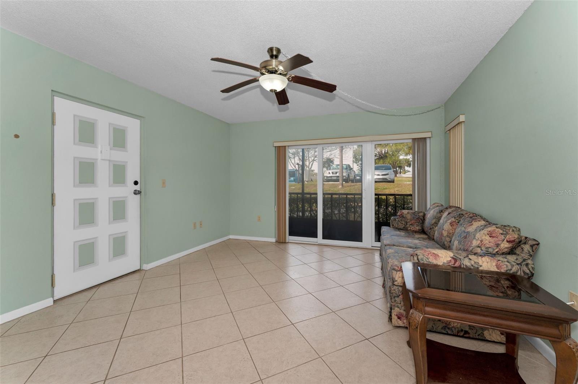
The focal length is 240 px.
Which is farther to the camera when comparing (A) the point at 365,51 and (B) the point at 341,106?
(B) the point at 341,106

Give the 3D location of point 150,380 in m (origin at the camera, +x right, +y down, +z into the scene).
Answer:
(-0.78, 1.07, 1.34)

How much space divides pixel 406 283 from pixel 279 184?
11.7ft

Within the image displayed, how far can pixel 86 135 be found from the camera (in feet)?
8.29

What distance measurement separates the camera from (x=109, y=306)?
219 cm

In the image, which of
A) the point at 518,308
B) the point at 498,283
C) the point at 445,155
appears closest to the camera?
the point at 518,308

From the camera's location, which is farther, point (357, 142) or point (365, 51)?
point (357, 142)

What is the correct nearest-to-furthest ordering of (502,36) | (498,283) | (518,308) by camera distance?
(518,308), (498,283), (502,36)

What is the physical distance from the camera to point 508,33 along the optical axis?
1957mm

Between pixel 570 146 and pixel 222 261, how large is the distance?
3.62 metres

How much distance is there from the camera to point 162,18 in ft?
5.92

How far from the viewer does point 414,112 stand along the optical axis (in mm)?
3887

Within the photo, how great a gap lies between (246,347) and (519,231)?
206 cm

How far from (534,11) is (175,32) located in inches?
105

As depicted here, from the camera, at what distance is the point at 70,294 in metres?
2.41

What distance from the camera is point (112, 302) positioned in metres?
2.28

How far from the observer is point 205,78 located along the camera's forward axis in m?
2.83

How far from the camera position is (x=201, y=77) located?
2.82 metres

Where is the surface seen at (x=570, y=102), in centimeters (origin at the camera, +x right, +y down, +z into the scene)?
(163, -52, 138)

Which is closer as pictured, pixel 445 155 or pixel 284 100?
pixel 284 100

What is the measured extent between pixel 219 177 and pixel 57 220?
103 inches

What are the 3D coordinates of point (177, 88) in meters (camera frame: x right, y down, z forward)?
(-1.48, -1.37, 3.16)

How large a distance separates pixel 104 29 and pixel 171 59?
56 centimetres
